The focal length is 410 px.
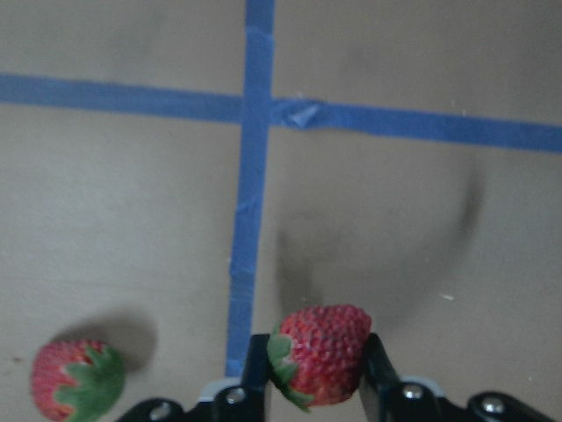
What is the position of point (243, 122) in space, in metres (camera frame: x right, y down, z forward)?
(-0.014, -0.034, 0.152)

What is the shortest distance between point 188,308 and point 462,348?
11.8 centimetres

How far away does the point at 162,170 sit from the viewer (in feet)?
0.51

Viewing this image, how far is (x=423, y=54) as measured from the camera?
0.15 metres

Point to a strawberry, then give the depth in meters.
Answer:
(320, 352), 0.123 meters

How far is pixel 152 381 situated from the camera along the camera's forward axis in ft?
0.58

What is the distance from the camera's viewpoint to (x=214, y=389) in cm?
16.6

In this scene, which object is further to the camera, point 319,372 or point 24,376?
point 24,376

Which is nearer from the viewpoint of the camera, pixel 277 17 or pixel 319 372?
pixel 319 372

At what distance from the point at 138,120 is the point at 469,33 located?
0.12 m

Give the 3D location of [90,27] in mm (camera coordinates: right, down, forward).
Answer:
(-68, -65, 143)

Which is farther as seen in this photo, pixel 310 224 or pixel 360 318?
pixel 310 224

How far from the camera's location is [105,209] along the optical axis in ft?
0.52

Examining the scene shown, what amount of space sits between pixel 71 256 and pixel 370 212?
120 mm

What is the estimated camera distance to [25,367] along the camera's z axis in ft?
0.57

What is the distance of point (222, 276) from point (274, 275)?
0.02 metres

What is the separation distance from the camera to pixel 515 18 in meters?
0.14

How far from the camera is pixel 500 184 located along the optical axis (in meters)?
0.16
